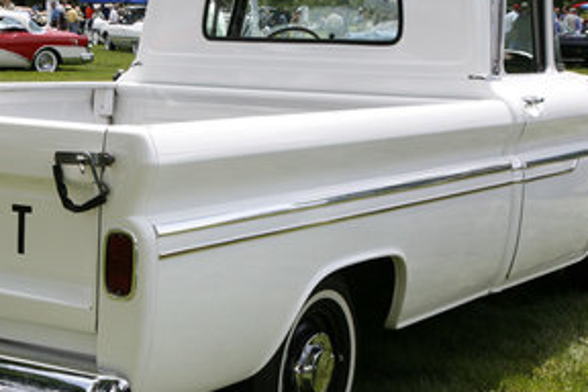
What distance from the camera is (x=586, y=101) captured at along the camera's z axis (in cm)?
587

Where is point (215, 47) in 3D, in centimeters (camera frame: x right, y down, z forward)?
(-39, -73, 587)

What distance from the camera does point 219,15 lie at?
5.90 m

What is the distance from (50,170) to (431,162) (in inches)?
69.3

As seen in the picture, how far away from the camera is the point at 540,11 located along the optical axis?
593cm

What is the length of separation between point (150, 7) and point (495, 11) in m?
1.70

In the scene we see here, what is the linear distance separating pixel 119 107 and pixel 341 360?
2.07 metres

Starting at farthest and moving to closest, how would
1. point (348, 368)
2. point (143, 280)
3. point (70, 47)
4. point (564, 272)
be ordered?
point (70, 47) → point (564, 272) → point (348, 368) → point (143, 280)

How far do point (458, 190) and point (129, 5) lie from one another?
2027 inches

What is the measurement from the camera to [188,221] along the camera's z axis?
3.17m

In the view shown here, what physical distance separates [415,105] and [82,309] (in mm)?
2108

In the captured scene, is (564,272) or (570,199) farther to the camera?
(564,272)

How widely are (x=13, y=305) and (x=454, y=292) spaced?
81.8 inches

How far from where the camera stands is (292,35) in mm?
5760

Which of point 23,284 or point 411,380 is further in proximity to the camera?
point 411,380

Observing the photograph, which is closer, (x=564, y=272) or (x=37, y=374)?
(x=37, y=374)

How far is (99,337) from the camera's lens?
10.1 feet

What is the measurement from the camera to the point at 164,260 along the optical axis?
3078mm

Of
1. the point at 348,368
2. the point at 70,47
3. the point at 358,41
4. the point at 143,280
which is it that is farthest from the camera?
the point at 70,47

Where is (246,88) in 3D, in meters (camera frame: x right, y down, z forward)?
(-0.23, -0.51, 5.69)

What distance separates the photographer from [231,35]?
19.2ft

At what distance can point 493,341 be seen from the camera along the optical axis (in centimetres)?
560

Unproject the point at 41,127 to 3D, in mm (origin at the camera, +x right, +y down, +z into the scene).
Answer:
(-661, -181, 3092)
